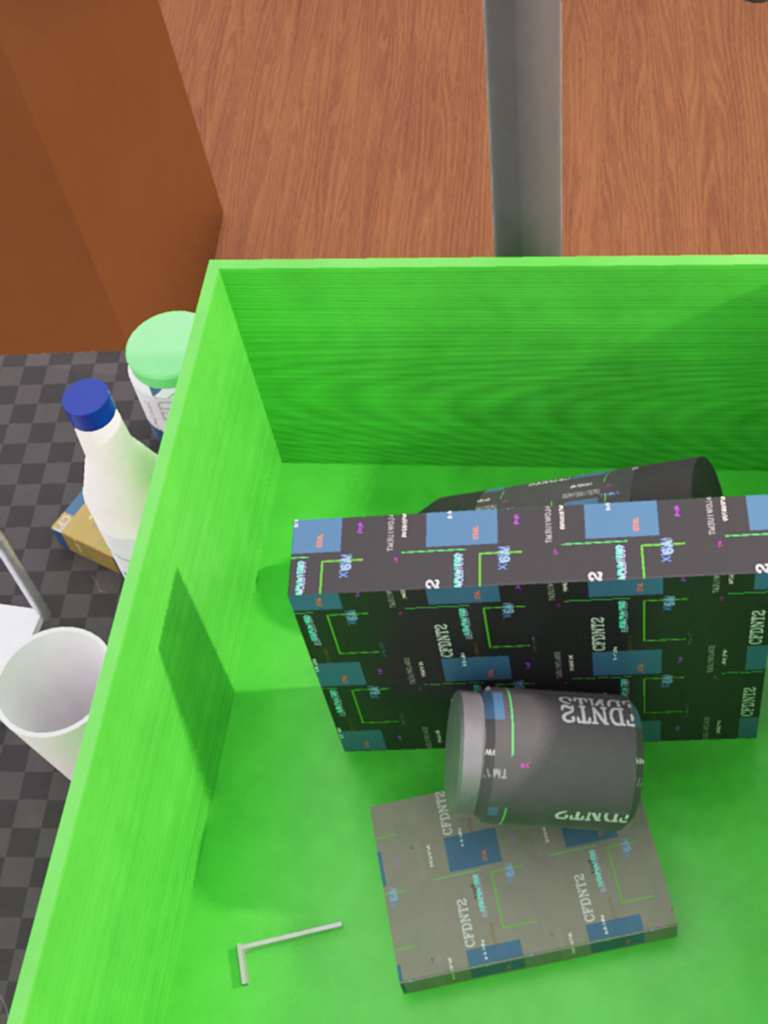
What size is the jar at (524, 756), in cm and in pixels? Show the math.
Actual size ≈ 12.4 cm
Endpoints: (445, 752), (643, 764)
Size in the image = √((643 − 445)² + (764 − 752)²) = 198 px
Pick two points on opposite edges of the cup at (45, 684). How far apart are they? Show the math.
Actual size ≈ 8.2 cm
Endpoints: (30, 745), (61, 627)
Size in the image = √((61 − 30)² + (745 − 627)²) = 122 px
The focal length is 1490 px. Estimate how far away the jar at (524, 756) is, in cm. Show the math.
Distance from the camera = focal length × actual size ÷ size in the image = 1490 × 12.4 ÷ 198 = 93.3 cm
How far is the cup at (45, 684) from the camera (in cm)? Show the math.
Distance from the camera = focal length × actual size ÷ size in the image = 1490 × 8.2 ÷ 122 = 100.1 cm
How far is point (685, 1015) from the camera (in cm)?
89.0
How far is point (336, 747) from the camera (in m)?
1.026
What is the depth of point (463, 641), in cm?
89.6
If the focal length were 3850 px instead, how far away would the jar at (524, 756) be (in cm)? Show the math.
Distance from the camera = focal length × actual size ÷ size in the image = 3850 × 12.4 ÷ 198 = 241.1 cm
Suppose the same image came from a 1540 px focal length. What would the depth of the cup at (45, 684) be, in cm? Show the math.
Distance from the camera = focal length × actual size ÷ size in the image = 1540 × 8.2 ÷ 122 = 103.5 cm
